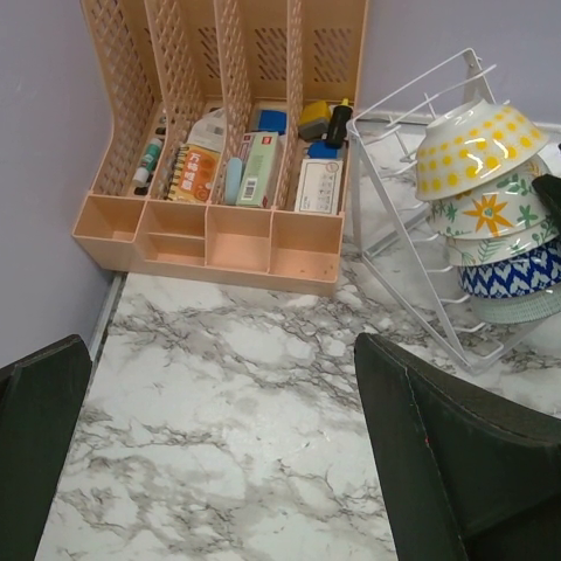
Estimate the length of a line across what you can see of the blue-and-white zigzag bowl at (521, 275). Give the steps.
True size ≈ 3.6 cm
Edges: (513, 258), (524, 295)
Apparent size = sqrt((524 - 513)^2 + (295 - 258)^2) = 39 px
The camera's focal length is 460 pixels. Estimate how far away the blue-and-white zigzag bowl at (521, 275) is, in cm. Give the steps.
Depth = focal length * true size / apparent size = 460 * 3.6 / 39 = 42.5 cm
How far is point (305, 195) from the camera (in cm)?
60.0
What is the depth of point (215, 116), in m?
0.701
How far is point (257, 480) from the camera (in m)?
0.501
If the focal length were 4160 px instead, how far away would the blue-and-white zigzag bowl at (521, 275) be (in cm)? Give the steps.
Depth = focal length * true size / apparent size = 4160 * 3.6 / 39 = 384.0 cm
